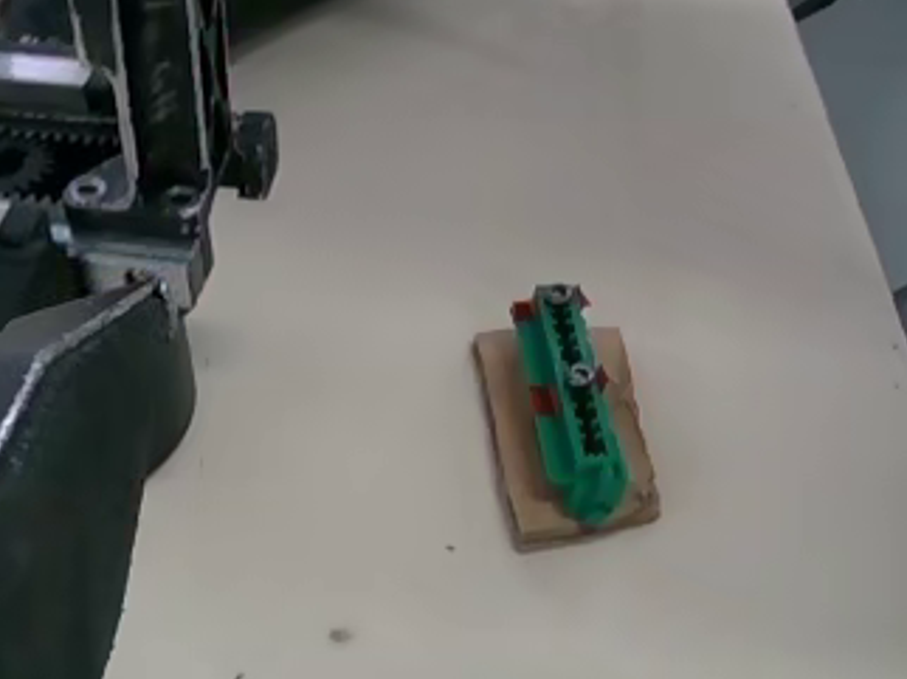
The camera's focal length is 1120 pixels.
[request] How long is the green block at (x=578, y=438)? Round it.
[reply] Around 5 centimeters.
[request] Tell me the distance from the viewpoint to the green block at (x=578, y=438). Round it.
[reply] Around 20 centimeters.
